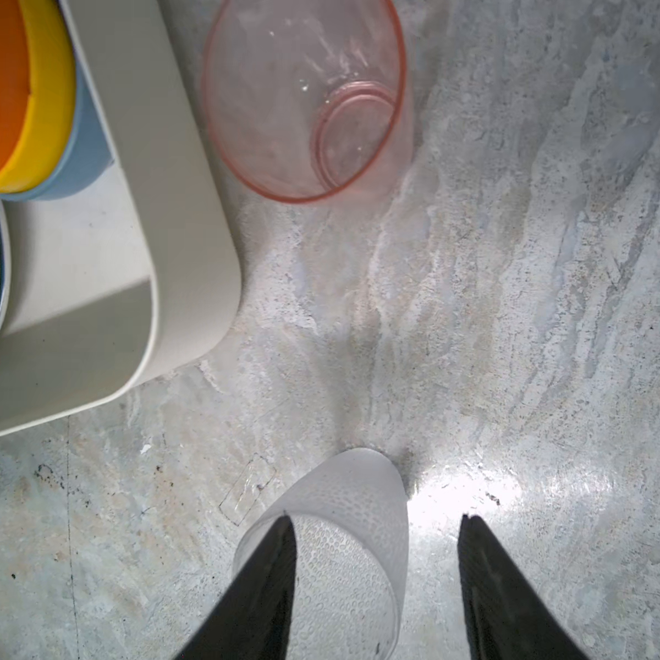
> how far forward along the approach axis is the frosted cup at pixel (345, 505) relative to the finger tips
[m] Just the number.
0.043
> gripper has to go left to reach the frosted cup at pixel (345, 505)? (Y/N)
Y
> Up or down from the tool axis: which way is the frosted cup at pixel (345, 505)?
down
